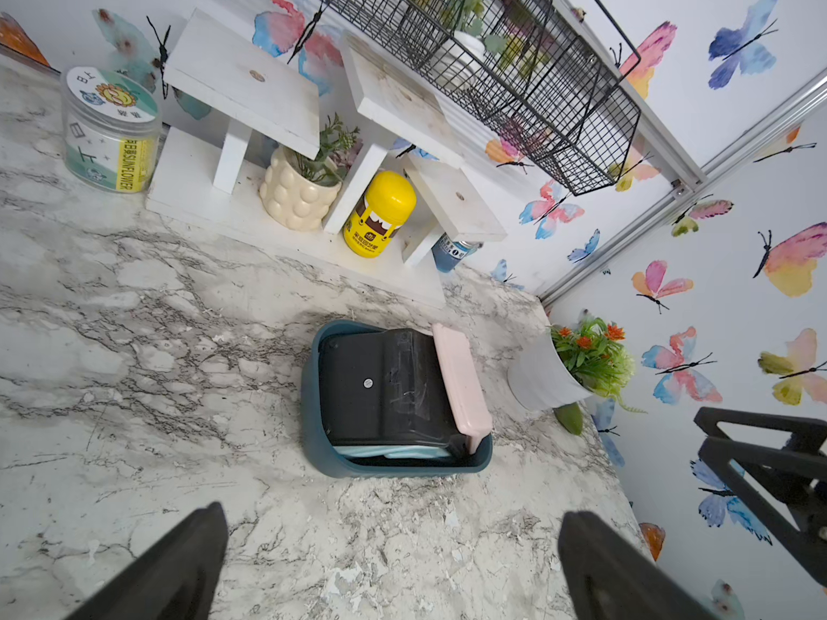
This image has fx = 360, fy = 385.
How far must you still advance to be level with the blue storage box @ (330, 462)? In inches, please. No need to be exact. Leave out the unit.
7
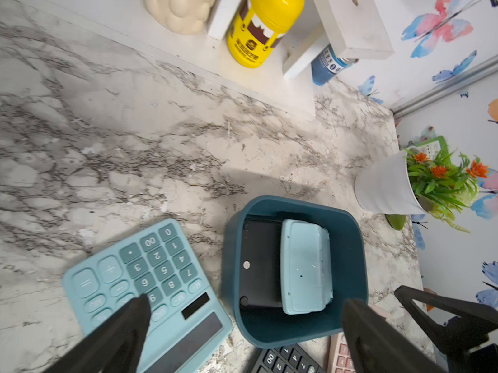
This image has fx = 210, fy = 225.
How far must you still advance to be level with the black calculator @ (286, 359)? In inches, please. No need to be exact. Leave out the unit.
4
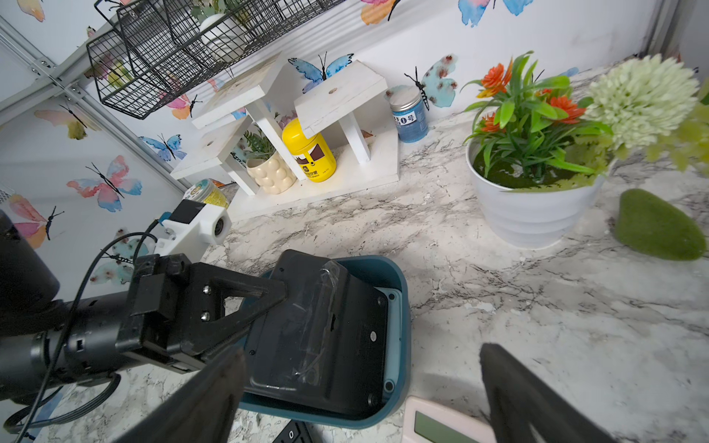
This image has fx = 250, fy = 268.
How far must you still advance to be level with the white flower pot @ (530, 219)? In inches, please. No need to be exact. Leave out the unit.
7
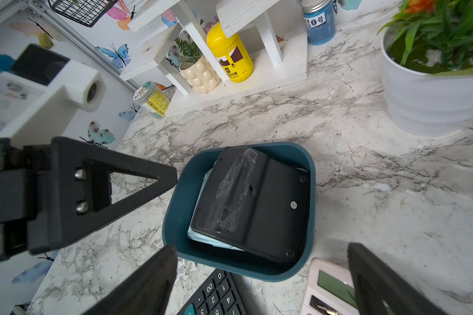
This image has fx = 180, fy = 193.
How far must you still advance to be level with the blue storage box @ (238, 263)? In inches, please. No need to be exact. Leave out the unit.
4
